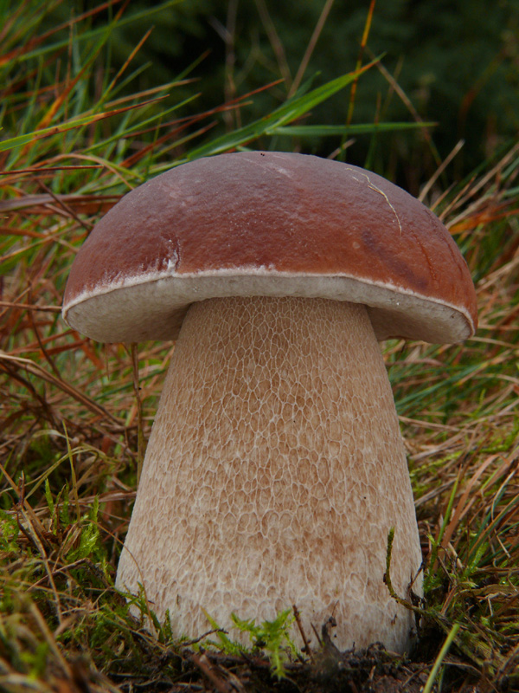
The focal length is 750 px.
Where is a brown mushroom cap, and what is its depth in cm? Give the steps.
Pixel: (271, 249)
Edge pixels: (80, 249), (461, 255)
Size in the image = sqrt((461 - 80)^2 + (255 - 249)^2) = 381 px
True size: about 10.9 cm
Distance from the camera = focal length * true size / size in the image = 750 * 10.9 / 381 = 21.5 cm
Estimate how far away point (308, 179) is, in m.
0.219
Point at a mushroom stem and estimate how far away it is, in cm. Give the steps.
Pixel: (275, 476)
Edge pixels: (267, 297), (296, 637)
Size in the image = sqrt((296 - 267)^2 + (637 - 297)^2) = 341 px
True size: about 10.5 cm
Distance from the camera = focal length * true size / size in the image = 750 * 10.5 / 341 = 23.1 cm
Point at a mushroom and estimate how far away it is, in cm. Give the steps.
Pixel: (274, 384)
Edge pixels: (260, 152), (295, 637)
Size in the image = sqrt((295 - 260)^2 + (637 - 152)^2) = 486 px
True size: about 14.6 cm
Distance from the camera = focal length * true size / size in the image = 750 * 14.6 / 486 = 22.5 cm
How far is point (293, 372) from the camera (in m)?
0.233
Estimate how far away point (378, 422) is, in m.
0.242
